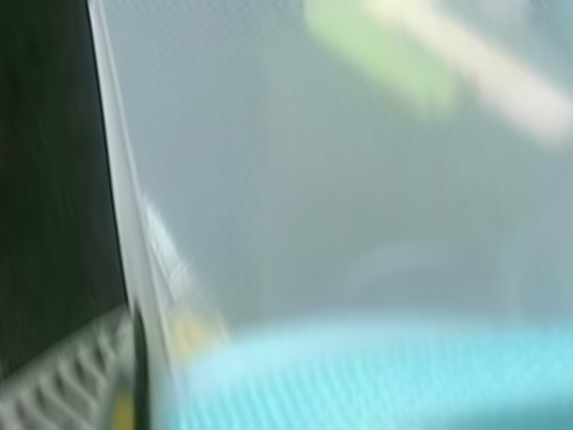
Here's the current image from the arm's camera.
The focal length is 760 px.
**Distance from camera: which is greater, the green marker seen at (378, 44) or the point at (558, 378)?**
green marker seen at (378, 44)

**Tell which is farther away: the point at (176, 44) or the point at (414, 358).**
point at (176, 44)

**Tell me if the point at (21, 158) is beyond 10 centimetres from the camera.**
Yes.

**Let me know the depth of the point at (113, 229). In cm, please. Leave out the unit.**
22.4

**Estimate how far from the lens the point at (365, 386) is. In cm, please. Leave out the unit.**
10.0

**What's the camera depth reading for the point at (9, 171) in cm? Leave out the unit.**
22.0

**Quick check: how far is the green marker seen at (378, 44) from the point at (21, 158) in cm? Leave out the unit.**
10.7

